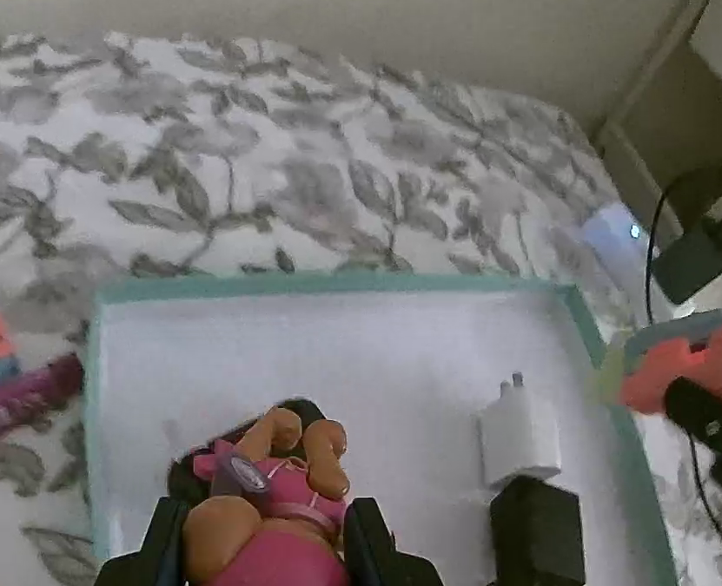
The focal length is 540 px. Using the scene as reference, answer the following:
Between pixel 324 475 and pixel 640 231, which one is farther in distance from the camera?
pixel 640 231

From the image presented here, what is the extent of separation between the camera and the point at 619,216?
43.1cm

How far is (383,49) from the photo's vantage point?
53.2cm

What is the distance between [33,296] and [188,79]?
0.753ft

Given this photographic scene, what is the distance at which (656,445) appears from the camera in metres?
0.337

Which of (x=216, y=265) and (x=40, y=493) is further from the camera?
(x=216, y=265)

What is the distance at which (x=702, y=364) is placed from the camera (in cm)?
18.8

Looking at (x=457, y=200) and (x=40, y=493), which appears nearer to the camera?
(x=40, y=493)

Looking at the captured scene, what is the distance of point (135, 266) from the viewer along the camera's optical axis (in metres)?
0.275

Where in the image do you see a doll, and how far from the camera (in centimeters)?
[265, 545], 9.2 centimeters

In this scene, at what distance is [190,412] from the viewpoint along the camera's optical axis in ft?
0.775

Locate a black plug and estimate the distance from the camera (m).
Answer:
(539, 545), 0.216 m

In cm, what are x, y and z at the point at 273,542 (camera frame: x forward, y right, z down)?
(9.3, -1.6, 4.8)

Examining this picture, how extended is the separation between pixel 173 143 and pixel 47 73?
144mm

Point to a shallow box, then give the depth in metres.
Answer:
[625, 441], 0.298 metres

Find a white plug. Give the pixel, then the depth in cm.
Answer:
[519, 441], 24.6 cm

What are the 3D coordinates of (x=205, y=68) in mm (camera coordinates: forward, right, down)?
(405, -120, -192)

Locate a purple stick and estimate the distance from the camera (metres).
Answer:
(9,408), 0.196 metres

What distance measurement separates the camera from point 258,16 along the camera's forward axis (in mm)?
475

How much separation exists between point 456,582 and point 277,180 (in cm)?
25.8

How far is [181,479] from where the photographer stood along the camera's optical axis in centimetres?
19.5

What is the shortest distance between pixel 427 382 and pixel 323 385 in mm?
61
